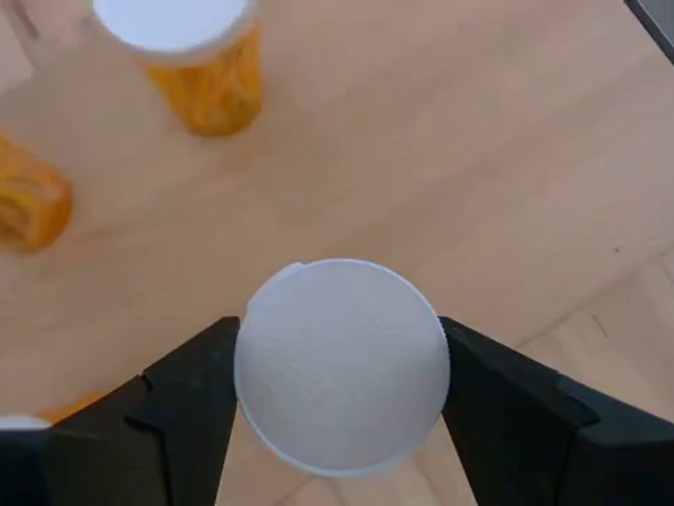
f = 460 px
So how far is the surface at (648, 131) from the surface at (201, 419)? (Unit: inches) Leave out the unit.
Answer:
8.2
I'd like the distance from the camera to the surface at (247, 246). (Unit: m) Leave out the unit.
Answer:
0.179
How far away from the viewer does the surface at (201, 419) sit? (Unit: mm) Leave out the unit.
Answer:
72
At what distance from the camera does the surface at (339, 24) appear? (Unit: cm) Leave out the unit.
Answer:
19.5
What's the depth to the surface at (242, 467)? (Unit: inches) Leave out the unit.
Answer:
6.6
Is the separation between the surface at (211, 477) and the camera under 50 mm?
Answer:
No
